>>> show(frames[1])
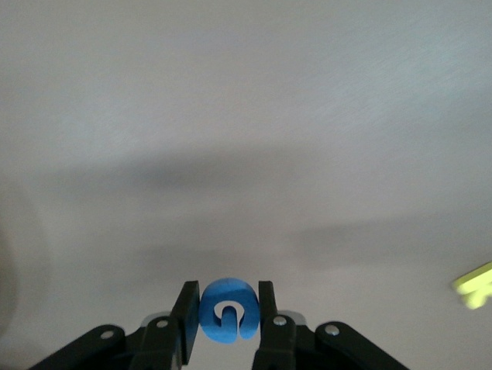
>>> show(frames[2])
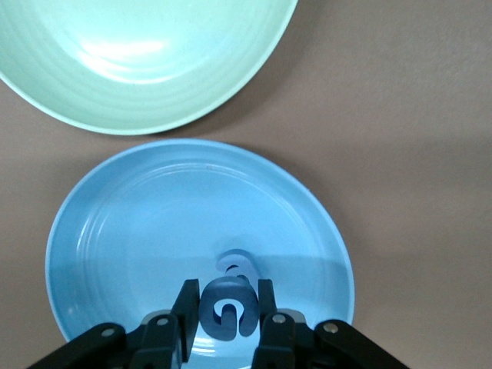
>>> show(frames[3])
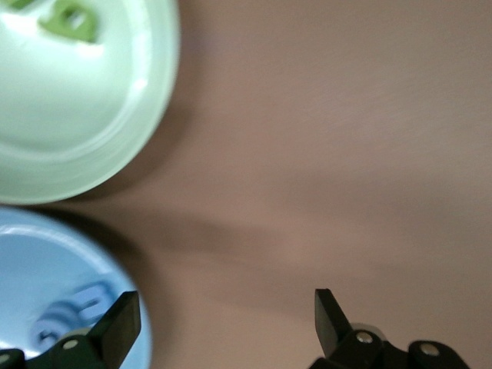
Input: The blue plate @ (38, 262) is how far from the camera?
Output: about 227 mm
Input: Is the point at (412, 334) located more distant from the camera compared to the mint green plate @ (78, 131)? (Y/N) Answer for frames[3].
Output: Y
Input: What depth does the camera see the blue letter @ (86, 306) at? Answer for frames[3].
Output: about 229 mm
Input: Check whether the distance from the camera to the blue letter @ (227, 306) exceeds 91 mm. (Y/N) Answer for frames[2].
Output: Y
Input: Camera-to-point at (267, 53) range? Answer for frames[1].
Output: about 210 mm
